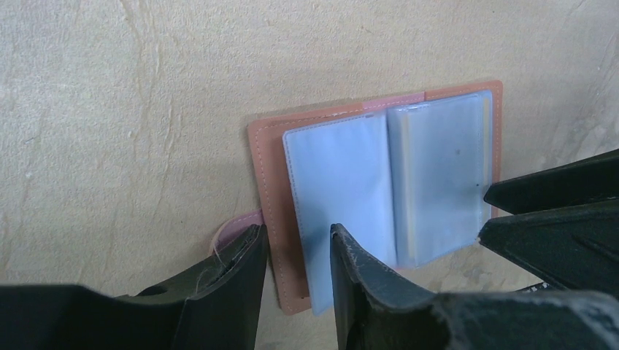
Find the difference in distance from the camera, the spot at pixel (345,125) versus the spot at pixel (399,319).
4.4 inches
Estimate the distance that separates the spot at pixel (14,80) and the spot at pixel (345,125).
5.0 inches
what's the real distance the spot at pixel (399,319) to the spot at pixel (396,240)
5.8 inches
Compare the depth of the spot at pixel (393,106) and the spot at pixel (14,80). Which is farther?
the spot at pixel (393,106)
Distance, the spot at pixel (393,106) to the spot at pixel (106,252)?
5.9 inches
